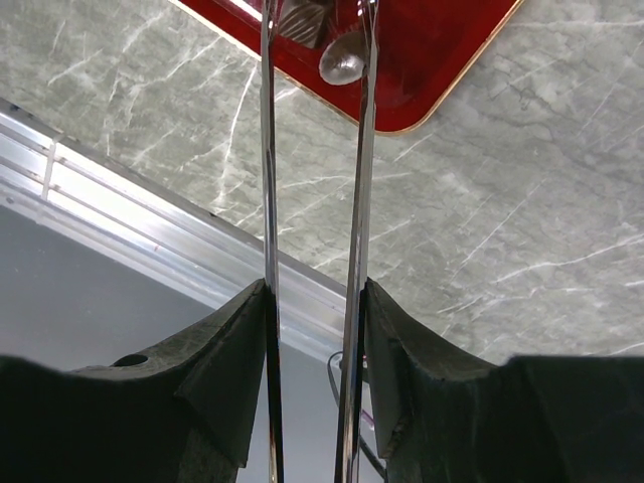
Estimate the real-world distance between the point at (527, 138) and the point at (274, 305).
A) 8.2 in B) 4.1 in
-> A) 8.2 in
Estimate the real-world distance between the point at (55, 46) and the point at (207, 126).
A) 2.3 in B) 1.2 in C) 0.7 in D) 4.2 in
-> D) 4.2 in
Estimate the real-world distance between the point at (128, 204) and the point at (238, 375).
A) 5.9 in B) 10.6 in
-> B) 10.6 in
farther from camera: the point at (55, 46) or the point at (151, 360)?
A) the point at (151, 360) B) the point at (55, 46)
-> B) the point at (55, 46)
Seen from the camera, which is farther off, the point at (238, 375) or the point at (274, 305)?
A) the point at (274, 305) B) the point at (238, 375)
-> A) the point at (274, 305)
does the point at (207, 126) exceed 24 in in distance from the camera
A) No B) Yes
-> A) No
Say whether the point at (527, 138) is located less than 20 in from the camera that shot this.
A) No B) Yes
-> B) Yes
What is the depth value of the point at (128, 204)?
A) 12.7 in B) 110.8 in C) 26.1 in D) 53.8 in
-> A) 12.7 in
